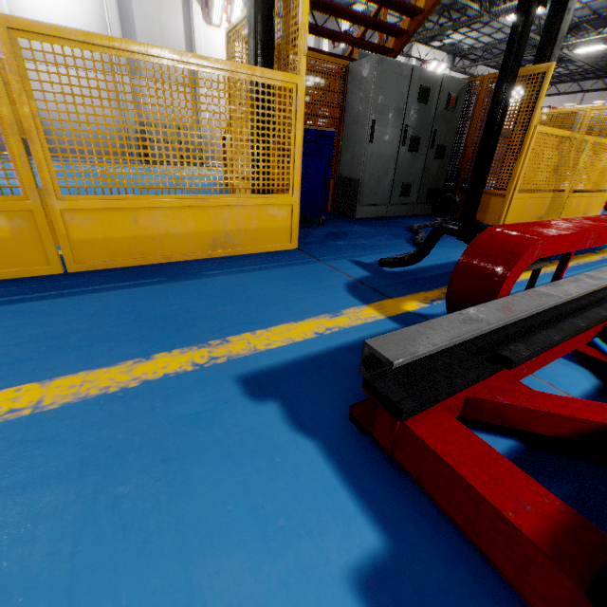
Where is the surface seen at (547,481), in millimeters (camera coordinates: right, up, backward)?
(782, -569, -972)

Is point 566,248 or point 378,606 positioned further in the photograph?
point 566,248

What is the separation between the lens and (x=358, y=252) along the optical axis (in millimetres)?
3230

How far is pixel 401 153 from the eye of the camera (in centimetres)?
500

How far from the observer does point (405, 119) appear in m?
4.78

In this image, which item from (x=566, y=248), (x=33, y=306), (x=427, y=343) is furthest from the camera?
(x=33, y=306)

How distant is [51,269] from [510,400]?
289 centimetres

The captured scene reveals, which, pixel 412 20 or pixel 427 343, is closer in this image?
pixel 427 343

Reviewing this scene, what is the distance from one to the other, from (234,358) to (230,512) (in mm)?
705

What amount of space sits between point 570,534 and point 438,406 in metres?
0.37

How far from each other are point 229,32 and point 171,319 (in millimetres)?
3912

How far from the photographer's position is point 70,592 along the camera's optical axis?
0.67 m

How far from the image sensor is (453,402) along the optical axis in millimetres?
1035

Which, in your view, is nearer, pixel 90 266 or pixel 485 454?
pixel 485 454

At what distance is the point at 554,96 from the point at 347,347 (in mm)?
45430

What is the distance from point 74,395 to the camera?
1189 millimetres

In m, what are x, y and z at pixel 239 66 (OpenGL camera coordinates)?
(-0.49, 1.81, -2.32)

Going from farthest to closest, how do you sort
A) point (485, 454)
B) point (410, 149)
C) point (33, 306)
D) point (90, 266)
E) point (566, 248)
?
1. point (410, 149)
2. point (90, 266)
3. point (33, 306)
4. point (566, 248)
5. point (485, 454)

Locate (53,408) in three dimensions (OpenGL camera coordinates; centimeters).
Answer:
(-93, -39, -112)

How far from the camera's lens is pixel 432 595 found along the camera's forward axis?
0.70 meters

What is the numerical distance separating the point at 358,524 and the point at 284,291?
1568 millimetres

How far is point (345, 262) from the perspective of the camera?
9.55 feet

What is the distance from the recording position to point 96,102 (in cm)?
1527
